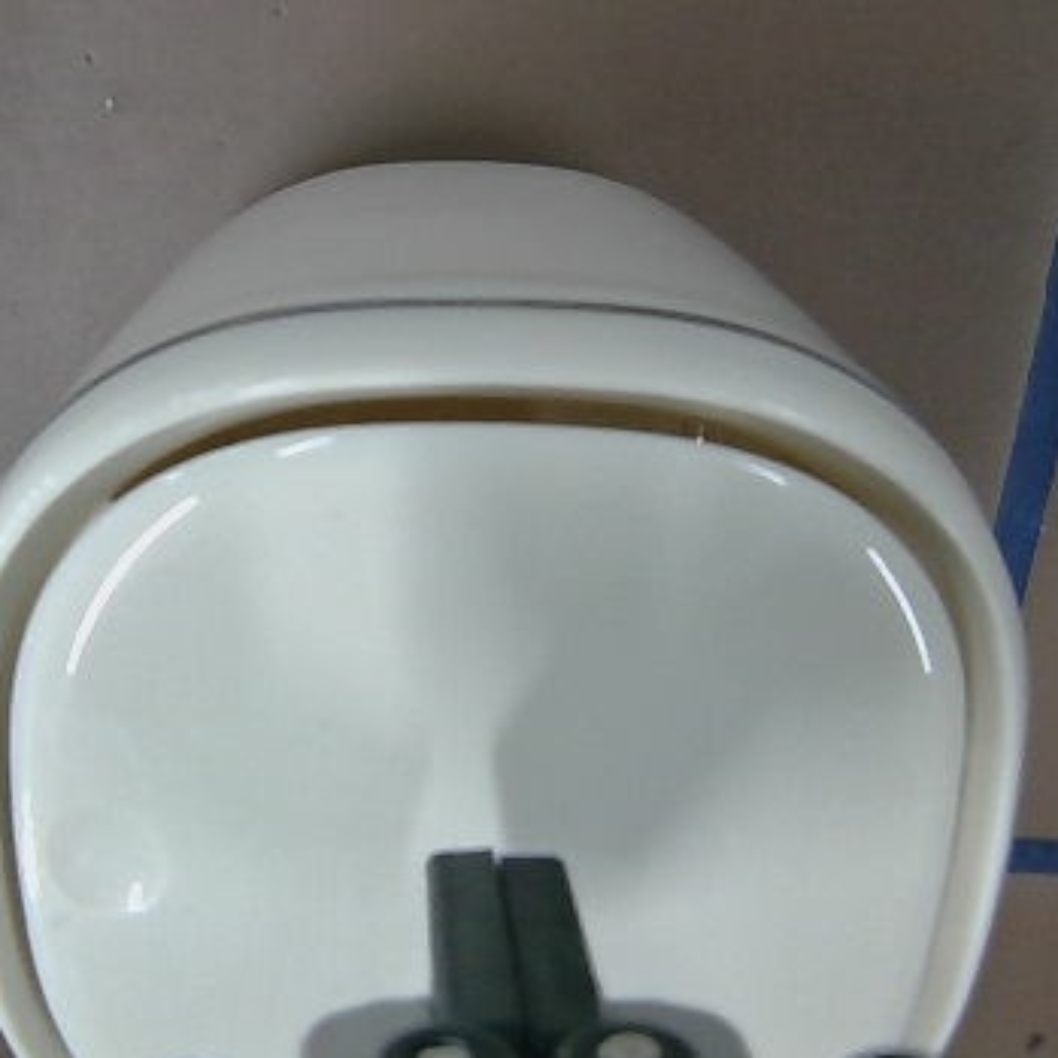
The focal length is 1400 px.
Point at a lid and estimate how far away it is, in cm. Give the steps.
Position in the image: (334, 656)
Endpoints: (10, 761), (962, 755)
Size in the image = sqrt((962 - 10)^2 + (761 - 755)^2) = 952 px
Actual size: about 11.1 cm
Depth = focal length * actual size / size in the image = 1400 * 11.1 / 952 = 16.3 cm
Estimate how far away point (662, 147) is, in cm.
27.0
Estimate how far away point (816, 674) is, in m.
0.16
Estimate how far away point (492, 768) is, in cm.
16.3
